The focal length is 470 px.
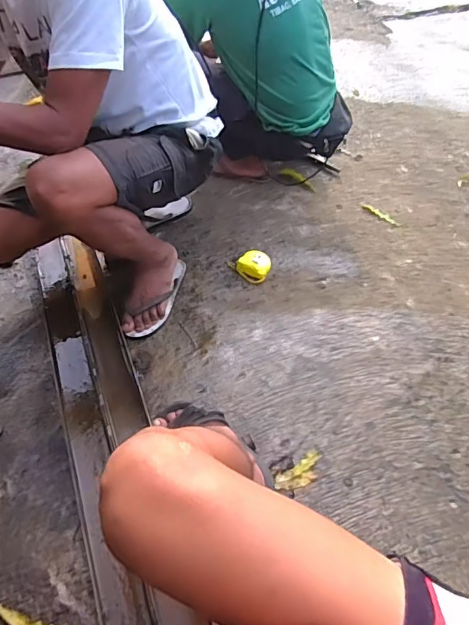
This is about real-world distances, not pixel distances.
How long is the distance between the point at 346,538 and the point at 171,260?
0.793 metres

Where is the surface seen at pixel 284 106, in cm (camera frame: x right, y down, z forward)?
(12.9, -53.6, 118.1)

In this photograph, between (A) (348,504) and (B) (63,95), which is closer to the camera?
(B) (63,95)

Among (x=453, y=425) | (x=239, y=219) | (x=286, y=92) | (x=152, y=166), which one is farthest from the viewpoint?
(x=239, y=219)

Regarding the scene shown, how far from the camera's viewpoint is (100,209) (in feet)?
2.637

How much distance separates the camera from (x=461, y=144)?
6.087 feet

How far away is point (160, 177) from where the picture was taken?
87.7 centimetres

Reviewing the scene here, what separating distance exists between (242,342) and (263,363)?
2.69 inches

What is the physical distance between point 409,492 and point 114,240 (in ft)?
2.428

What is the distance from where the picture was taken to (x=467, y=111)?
205.9cm

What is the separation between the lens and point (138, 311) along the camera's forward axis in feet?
3.564

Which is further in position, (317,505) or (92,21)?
(317,505)

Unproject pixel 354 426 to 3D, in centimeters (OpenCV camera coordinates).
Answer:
(25.2, 23.5, 101.3)

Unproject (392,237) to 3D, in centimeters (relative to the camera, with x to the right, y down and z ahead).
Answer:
(48.5, -23.1, 141.8)

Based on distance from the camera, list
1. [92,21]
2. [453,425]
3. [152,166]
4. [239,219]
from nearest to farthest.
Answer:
1. [92,21]
2. [152,166]
3. [453,425]
4. [239,219]

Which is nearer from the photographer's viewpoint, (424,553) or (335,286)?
(424,553)

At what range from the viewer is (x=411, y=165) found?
173.4cm

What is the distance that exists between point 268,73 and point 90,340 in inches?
30.44

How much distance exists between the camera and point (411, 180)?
5.446ft

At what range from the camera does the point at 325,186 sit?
4.938 ft

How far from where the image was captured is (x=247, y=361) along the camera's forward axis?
1060 mm

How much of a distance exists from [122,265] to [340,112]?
770 mm

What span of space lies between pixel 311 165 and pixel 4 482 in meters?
1.233
